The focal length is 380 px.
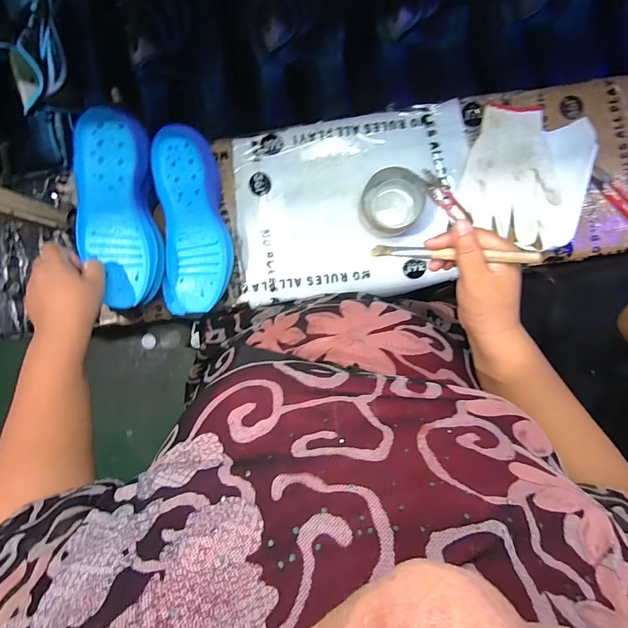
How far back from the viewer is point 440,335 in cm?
42.2

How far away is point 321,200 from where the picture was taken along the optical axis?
1.805 ft

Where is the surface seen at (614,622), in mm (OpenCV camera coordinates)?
(146, 150, 185)

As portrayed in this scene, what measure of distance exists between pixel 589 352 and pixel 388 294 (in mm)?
395

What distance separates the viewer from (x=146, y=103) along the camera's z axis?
0.588 meters

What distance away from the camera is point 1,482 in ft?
1.155

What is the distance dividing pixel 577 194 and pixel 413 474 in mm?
500

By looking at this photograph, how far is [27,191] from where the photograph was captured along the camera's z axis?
1.832 feet

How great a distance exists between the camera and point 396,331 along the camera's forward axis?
40.1cm

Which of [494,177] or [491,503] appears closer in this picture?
[491,503]

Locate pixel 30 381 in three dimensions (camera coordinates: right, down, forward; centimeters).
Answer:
(-28.7, 6.8, 38.3)

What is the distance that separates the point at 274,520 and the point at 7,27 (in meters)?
0.837

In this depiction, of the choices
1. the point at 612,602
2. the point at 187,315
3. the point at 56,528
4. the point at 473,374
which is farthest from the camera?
the point at 187,315

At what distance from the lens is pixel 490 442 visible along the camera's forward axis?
9.98 inches

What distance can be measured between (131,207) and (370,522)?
1.480ft

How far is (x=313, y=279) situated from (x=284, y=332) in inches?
6.22

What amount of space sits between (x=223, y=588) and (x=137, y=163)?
0.454m

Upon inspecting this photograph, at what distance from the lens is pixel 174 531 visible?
0.191 metres

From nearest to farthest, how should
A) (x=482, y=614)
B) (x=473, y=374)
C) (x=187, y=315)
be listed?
(x=482, y=614), (x=473, y=374), (x=187, y=315)

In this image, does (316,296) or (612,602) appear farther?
(316,296)

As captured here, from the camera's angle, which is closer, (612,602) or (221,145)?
(612,602)

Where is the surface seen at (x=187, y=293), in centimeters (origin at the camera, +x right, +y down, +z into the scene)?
(-17.6, -2.8, 52.7)

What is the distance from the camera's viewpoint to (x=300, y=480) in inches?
8.46
